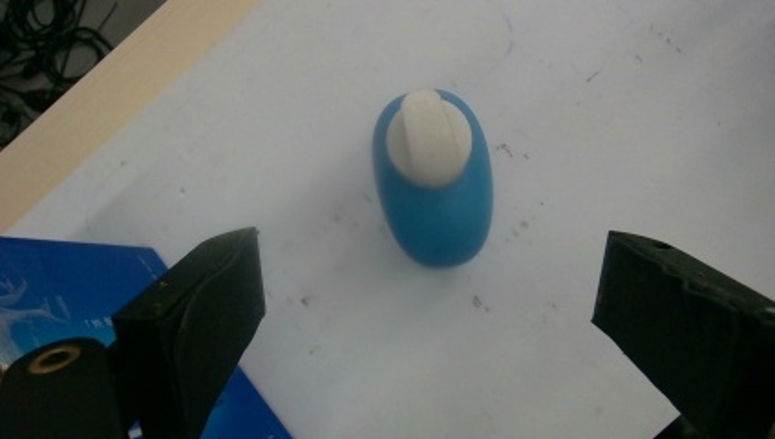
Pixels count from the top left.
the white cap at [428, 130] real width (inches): 1.2
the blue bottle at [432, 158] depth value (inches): 5.8
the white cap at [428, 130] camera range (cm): 14.5
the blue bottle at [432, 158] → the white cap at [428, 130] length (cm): 1.0
